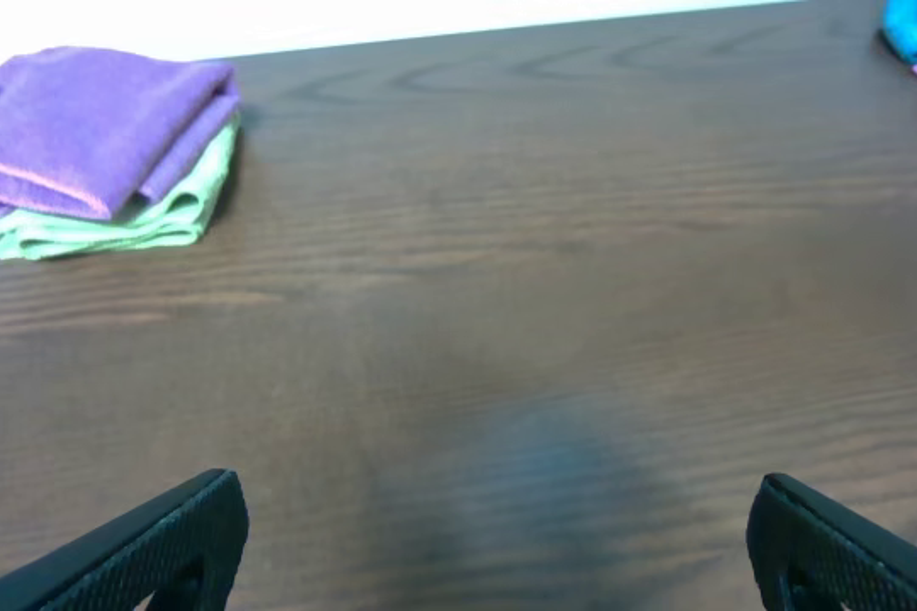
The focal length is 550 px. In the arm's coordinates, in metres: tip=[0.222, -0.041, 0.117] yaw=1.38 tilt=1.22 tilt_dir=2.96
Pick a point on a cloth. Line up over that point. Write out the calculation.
Cloth: at (94, 128)
Where the gripper would land: below the image
Error right in the image ≈ -0.241 m
Error up in the image ≈ 0.261 m
Image right, in the arm's axes = (cos(yaw), sin(yaw)) = (cos(1.38), sin(1.38)) = (0.190, 0.982)
Image up, in the arm's axes = (-sin(yaw), cos(yaw)) = (-0.982, 0.190)
Move = error right × image right + error up × image up = -0.241 × (0.190, 0.982) + 0.261 × (-0.982, 0.190) = (-0.302, -0.187) m
New position = tip + move = (0.222, -0.041) + (-0.302, -0.187) = (-0.080, -0.228) m
Distance to move = √((-0.302)² + (-0.187)²) = 0.355 m
Lined up before the move (within 0.02 m)? 0.355 ≥ 0.02, so no
